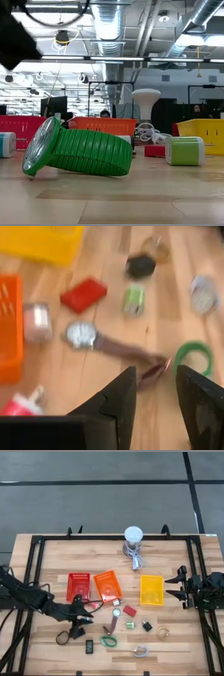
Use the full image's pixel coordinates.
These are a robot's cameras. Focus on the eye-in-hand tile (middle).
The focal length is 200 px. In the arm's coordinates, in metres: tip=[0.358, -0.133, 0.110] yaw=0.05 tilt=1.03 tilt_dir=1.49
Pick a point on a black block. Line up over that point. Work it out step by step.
Black block: pixel (140, 265)
Spot straight below the gripper: (125, 432)
Gap right in the picture ≈ 0.009 m
Gap up in the picture ≈ 0.241 m
Picture right, in the arm's axes = (cos(yaw), sin(yaw)) = (cos(0.05), sin(0.05)) = (0.999, 0.050)
Picture up, in the arm's axes = (-sin(yaw), cos(yaw)) = (-0.050, 0.999)
Move = gap right * picture right + gap up * picture up = 0.009 * (0.999, 0.050) + 0.241 * (-0.050, 0.999) = (-0.003, 0.241) m
Goal = tip + move = (0.358, -0.133) + (-0.003, 0.241) = (0.355, 0.108) m
Length of the move = sqrt((-0.003)^2 + 0.241^2) = 0.241 m
Lined up to begin with (within 0.02 m)? 0.241 >= 0.02, so no
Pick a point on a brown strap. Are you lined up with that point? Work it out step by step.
Brown strap: pixel (81, 335)
Spot straight below the gripper: (125, 432)
Gap right in the picture ≈ -0.062 m
Gap up in the picture ≈ 0.107 m
Picture right, in the arm's axes = (cos(yaw), sin(yaw)) = (cos(0.05), sin(0.05)) = (0.999, 0.050)
Picture up, in the arm's axes = (-sin(yaw), cos(yaw)) = (-0.050, 0.999)
Move = gap right * picture right + gap up * picture up = -0.062 * (0.999, 0.050) + 0.107 * (-0.050, 0.999) = (-0.067, 0.104) m
Goal = tip + move = (0.358, -0.133) + (-0.067, 0.104) = (0.291, -0.029) m
Length of the move = sqrt((-0.067)^2 + 0.104^2) = 0.124 m
Lined up (within 0.02 m)? 0.124 >= 0.02, so no
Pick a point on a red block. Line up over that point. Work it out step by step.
Red block: pixel (84, 293)
Spot straight below the gripper: (125, 432)
Gap right in the picture ≈ -0.068 m
Gap up in the picture ≈ 0.173 m
Picture right, in the arm's axes = (cos(yaw), sin(yaw)) = (cos(0.05), sin(0.05)) = (0.999, 0.050)
Picture up, in the arm's axes = (-sin(yaw), cos(yaw)) = (-0.050, 0.999)
Move = gap right * picture right + gap up * picture up = -0.068 * (0.999, 0.050) + 0.173 * (-0.050, 0.999) = (-0.077, 0.169) m
Goal = tip + move = (0.358, -0.133) + (-0.077, 0.169) = (0.281, 0.036) m
Length of the move = sqrt((-0.077)^2 + 0.169^2) = 0.186 m
Lined up to begin with (within 0.02 m)? 0.186 >= 0.02, so no
